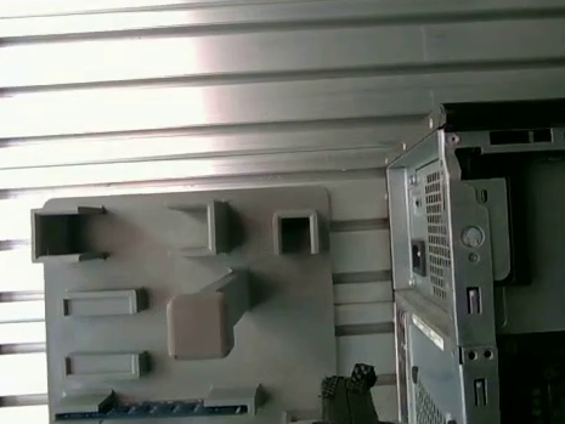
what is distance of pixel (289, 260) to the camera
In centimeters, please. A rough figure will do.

37

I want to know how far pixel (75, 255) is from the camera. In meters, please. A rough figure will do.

0.34

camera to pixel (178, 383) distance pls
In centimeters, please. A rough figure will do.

37

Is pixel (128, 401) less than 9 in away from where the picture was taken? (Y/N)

N

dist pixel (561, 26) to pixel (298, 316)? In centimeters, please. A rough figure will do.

31

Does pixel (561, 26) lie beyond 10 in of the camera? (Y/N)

Y

